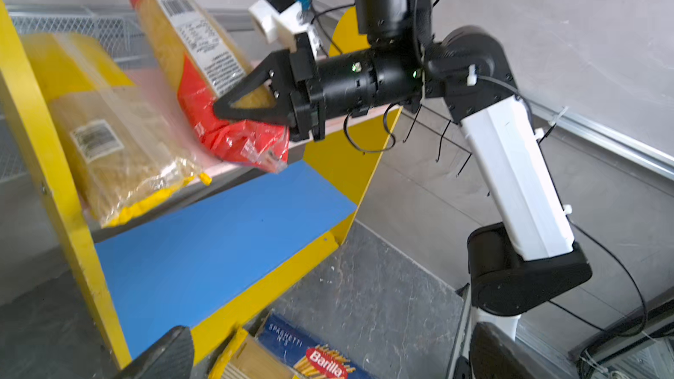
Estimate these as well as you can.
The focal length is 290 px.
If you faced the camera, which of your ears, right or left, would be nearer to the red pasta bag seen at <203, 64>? right
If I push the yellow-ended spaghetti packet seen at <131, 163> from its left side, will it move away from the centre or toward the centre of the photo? toward the centre
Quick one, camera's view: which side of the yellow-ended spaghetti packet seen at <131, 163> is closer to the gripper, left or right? right
